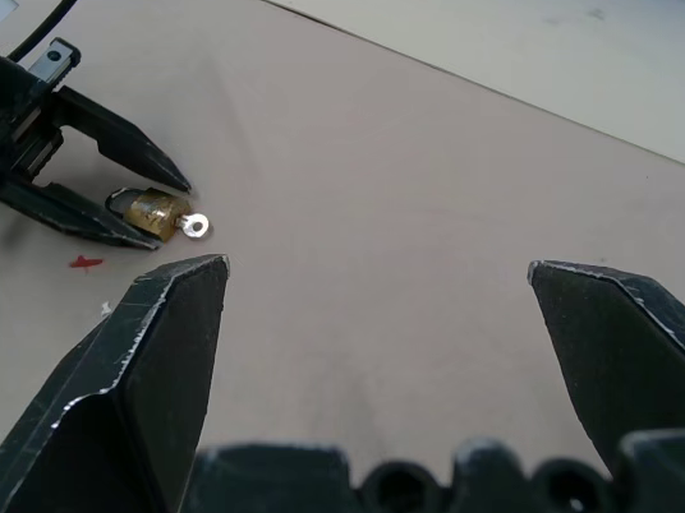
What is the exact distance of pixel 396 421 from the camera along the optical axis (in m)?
0.176

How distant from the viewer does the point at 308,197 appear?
0.783 ft

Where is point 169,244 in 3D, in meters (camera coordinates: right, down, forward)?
(-0.079, -0.006, 0.231)

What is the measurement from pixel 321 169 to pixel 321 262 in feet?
0.178

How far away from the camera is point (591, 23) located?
32.0 centimetres

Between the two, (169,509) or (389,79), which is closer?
(169,509)

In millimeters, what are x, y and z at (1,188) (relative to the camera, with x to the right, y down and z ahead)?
(-145, -29, 213)

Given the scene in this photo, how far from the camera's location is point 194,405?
0.079 metres

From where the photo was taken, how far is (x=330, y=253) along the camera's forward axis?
0.718 feet

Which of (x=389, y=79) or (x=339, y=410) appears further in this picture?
(x=389, y=79)

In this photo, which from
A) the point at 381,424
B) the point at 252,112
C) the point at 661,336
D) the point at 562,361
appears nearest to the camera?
the point at 661,336

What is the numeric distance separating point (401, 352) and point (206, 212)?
0.376ft

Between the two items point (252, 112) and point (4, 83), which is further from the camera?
point (252, 112)

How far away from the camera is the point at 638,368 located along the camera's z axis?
0.232 ft

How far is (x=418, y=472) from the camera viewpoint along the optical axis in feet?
0.201

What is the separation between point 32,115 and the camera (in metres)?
0.217

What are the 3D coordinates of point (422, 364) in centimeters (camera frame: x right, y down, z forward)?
(2.9, 4.0, 18.7)

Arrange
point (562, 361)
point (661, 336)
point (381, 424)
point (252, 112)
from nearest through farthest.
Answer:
point (661, 336) → point (562, 361) → point (381, 424) → point (252, 112)

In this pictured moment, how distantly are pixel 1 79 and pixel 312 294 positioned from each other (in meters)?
0.155

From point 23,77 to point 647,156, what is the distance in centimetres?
28.6

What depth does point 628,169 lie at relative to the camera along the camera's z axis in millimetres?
239

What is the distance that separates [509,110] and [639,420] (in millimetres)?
229

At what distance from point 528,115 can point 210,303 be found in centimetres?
22.9
